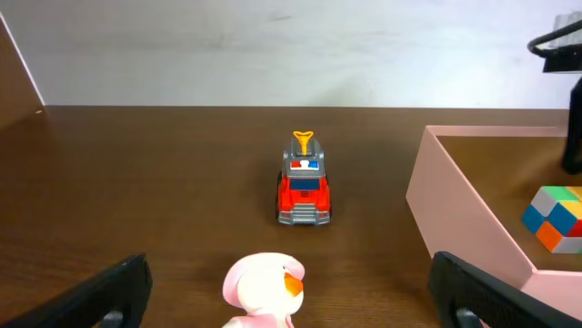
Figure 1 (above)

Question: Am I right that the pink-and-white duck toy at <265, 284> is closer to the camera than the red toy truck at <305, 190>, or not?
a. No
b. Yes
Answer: b

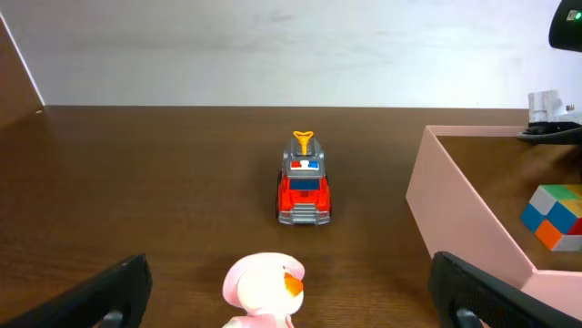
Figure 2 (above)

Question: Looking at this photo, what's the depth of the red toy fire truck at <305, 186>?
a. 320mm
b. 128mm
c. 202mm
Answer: a

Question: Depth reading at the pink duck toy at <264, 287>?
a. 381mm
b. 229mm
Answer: b

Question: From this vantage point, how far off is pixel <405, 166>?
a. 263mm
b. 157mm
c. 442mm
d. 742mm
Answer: c

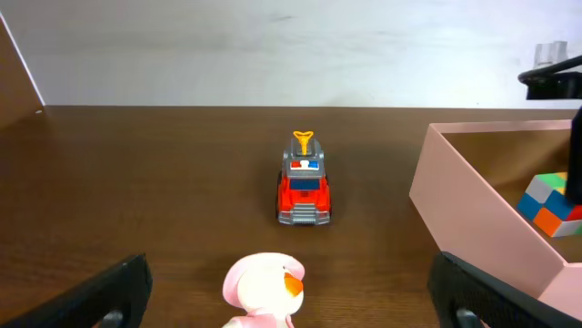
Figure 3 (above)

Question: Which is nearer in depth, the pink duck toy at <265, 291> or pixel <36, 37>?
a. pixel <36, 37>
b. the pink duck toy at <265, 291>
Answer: b

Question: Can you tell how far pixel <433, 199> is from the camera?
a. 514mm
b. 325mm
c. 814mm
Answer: b

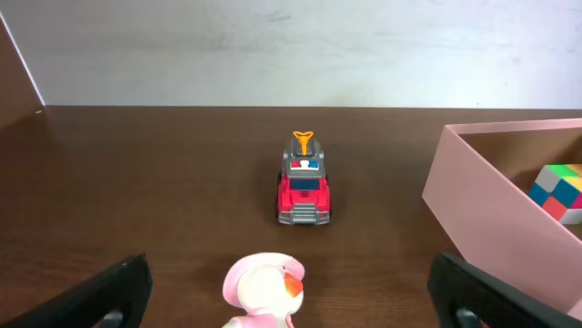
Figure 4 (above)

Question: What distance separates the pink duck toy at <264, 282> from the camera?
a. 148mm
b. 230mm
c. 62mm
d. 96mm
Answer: b

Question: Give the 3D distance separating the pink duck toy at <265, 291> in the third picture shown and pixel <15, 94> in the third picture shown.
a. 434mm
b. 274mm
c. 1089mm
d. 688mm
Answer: d

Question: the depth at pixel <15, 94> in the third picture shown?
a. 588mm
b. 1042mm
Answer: a

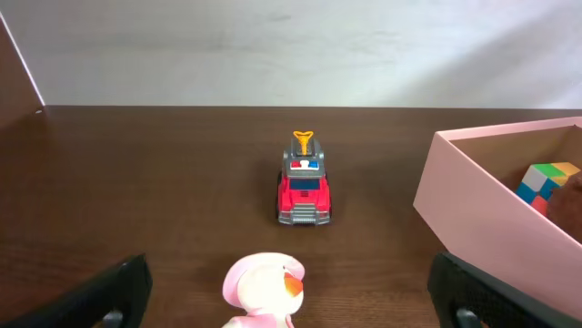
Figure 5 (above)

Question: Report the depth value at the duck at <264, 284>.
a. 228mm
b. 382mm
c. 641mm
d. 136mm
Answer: a

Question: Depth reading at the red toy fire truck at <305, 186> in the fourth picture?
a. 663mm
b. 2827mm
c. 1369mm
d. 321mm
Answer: d

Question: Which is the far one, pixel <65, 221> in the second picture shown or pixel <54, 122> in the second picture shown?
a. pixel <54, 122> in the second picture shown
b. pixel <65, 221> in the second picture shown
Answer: a

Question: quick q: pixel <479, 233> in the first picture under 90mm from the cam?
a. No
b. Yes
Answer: a

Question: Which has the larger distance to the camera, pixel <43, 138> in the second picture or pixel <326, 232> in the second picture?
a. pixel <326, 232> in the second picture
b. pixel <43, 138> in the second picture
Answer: b

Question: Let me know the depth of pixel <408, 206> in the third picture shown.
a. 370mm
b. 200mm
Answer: a

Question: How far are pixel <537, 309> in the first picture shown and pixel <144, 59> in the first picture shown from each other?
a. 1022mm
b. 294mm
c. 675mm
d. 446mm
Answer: c

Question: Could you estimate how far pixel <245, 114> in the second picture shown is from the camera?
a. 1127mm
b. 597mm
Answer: b

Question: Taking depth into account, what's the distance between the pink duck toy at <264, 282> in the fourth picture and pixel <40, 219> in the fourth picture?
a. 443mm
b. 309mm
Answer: b

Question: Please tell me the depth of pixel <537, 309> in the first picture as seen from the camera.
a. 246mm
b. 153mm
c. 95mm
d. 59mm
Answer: d

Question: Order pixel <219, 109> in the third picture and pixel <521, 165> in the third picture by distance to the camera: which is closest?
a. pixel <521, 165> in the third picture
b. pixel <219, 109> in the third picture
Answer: a

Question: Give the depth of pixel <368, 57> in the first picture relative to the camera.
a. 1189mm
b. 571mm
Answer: b

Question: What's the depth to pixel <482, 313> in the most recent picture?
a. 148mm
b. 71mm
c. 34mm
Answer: b

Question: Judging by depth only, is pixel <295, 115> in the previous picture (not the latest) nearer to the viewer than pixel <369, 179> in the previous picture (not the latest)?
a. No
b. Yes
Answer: a

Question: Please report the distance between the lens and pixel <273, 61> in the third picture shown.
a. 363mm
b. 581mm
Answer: b

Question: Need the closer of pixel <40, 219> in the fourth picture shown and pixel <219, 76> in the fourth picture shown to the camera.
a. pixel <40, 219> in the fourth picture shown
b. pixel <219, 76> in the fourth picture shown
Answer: a

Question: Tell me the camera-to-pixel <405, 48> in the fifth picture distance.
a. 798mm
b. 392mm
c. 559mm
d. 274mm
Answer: c

